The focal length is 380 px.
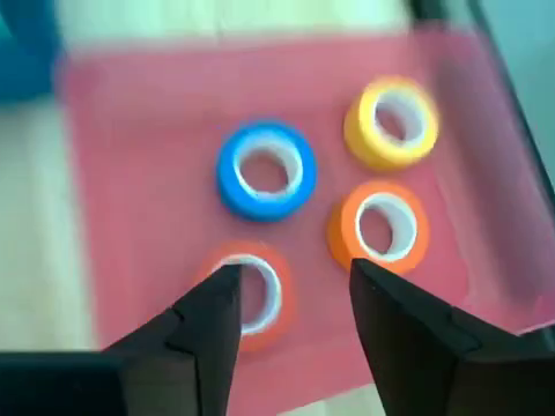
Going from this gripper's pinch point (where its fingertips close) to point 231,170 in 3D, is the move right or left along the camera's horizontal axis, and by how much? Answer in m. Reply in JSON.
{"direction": "left", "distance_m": 0.032}

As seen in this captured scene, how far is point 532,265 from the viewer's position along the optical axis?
24.5 centimetres

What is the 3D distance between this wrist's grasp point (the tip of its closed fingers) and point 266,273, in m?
0.106

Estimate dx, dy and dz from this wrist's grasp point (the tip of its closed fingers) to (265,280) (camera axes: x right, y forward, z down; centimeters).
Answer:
(-1.2, 10.7, 2.3)

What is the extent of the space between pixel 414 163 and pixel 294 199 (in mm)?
115

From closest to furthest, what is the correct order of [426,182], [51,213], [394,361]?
[394,361], [51,213], [426,182]

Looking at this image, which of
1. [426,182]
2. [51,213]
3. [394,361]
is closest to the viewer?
[394,361]

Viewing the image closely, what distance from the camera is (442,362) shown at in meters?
0.063

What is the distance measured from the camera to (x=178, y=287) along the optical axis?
222 millimetres

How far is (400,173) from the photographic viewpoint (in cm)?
28.0

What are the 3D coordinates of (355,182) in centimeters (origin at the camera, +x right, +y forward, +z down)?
(5.5, 26.9, -1.8)

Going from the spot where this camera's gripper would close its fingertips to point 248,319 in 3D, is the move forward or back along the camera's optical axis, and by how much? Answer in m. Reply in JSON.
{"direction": "forward", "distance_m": 0.116}

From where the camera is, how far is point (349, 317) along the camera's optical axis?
0.245 meters

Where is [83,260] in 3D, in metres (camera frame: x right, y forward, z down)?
(-0.113, 0.211, 0.031)

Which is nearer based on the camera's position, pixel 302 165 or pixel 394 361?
pixel 394 361

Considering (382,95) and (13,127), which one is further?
(382,95)

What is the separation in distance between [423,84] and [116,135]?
218mm

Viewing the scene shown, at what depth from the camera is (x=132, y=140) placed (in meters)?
0.234

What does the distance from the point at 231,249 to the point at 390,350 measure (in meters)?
0.139

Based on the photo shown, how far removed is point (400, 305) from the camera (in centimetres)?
7.6

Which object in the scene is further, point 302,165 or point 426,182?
point 426,182

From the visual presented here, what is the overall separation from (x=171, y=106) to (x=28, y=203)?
0.346ft

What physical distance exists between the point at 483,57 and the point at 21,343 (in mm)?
326

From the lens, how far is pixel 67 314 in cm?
20.3

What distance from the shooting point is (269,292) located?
21.2 centimetres

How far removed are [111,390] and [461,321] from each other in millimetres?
60

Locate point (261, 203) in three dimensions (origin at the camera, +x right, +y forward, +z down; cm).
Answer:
(-1.0, 22.0, -0.2)
